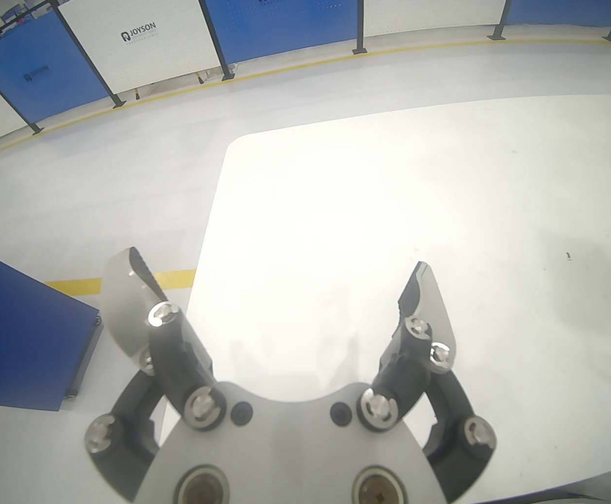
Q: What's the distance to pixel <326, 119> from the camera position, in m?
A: approx. 1.77m
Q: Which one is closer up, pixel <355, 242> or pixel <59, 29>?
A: pixel <355, 242>
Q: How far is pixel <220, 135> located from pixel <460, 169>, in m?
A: approx. 1.95m
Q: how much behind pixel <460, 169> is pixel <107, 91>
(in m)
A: approx. 2.22m
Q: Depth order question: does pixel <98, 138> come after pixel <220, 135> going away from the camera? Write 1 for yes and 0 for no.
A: 1
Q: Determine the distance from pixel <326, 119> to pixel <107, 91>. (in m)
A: approx. 2.92m
